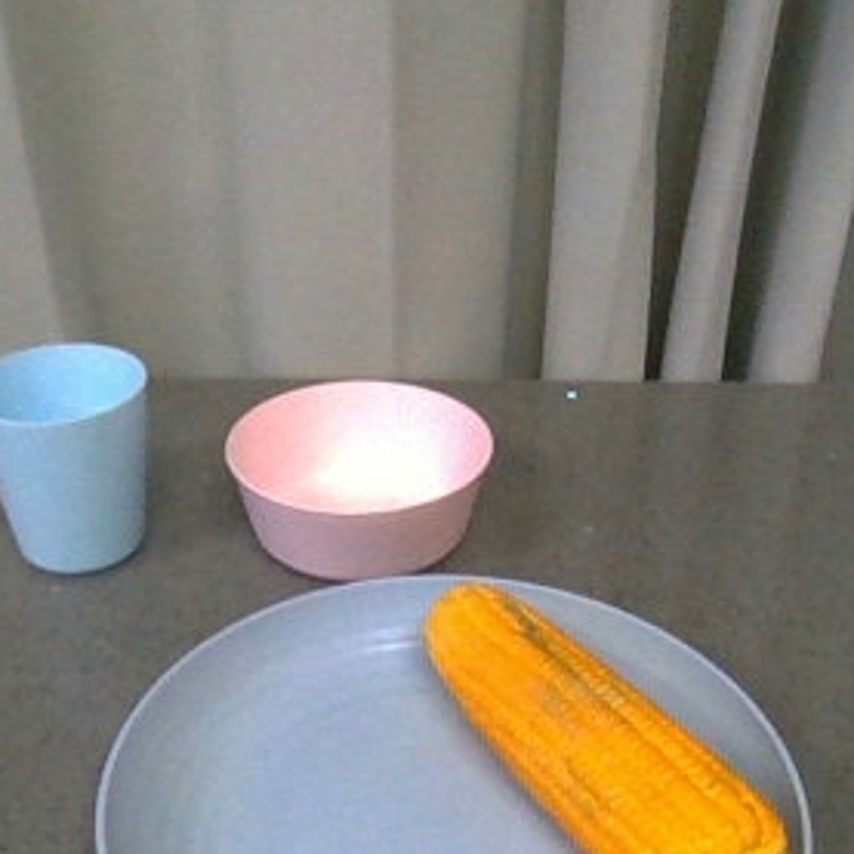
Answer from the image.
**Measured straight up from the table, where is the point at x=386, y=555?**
Roughly 20 millimetres.

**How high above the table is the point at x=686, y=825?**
Roughly 46 millimetres.

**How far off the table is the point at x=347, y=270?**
Roughly 71 millimetres.

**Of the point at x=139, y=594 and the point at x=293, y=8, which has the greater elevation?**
The point at x=293, y=8.

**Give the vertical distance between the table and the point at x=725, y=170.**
Roughly 127 millimetres.

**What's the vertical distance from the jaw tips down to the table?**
Roughly 233 millimetres.

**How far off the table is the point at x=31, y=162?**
Roughly 132 millimetres.

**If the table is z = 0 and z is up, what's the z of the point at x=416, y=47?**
Roughly 187 millimetres.

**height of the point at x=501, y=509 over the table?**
Roughly 0 millimetres.

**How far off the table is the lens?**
Roughly 307 millimetres.

